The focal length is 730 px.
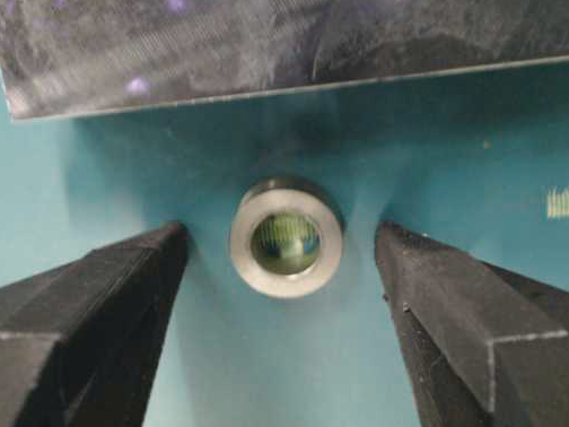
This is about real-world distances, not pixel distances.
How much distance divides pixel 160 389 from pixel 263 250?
47mm

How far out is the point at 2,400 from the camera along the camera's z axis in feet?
0.26

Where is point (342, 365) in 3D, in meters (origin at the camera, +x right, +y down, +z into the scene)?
(0.014, 0.037, 0.178)

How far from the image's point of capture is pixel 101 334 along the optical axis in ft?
0.35

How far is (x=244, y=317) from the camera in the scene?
0.17 meters

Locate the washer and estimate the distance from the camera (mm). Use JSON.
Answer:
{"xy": [287, 286], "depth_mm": 161}

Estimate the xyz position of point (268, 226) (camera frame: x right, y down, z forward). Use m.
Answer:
(-0.004, 0.003, 0.166)

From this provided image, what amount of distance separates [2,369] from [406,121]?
102 millimetres

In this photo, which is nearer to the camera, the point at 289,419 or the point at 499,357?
the point at 499,357

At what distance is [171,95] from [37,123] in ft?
0.14

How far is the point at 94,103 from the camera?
134 millimetres

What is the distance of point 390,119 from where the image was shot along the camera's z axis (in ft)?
0.52

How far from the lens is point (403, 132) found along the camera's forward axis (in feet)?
0.52

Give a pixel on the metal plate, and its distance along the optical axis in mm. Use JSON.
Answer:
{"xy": [282, 11], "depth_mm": 127}

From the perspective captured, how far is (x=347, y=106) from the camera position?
157mm

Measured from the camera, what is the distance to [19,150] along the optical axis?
0.16m

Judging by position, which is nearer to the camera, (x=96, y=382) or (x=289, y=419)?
(x=96, y=382)

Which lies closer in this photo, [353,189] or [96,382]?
[96,382]

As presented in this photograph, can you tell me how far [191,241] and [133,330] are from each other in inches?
1.68
